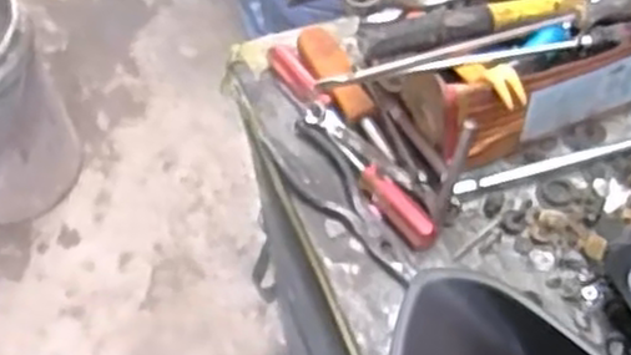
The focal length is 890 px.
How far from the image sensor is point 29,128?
156.7cm

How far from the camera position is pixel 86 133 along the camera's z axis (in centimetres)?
179.5

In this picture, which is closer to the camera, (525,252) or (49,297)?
(525,252)

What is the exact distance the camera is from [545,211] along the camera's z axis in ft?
2.170

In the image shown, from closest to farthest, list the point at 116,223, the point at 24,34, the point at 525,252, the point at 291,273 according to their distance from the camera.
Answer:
1. the point at 525,252
2. the point at 291,273
3. the point at 24,34
4. the point at 116,223

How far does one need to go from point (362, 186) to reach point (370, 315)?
0.110 meters

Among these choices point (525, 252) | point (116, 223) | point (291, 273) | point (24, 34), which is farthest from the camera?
point (116, 223)

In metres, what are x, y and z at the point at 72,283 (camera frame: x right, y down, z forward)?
(-0.425, 0.188, 1.602)

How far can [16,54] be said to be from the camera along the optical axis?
1.458 m

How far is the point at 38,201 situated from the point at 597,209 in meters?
1.238

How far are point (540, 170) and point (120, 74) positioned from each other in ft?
4.326

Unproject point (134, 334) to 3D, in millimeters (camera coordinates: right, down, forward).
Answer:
(-309, 271, 1545)

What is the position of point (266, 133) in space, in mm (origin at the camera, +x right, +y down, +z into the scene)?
(-40, -36, 749)

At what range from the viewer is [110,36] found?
6.327 ft

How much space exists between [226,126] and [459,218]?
1.091 meters

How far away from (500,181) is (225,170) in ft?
3.386

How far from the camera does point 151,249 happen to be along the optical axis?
1633 millimetres

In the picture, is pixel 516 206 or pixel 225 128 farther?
pixel 225 128

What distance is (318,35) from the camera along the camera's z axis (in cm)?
77.2

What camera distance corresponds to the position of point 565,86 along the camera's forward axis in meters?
0.644

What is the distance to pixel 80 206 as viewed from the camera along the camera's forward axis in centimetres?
170.6

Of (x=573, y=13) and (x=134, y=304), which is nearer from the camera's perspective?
(x=573, y=13)

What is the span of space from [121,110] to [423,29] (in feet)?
4.142
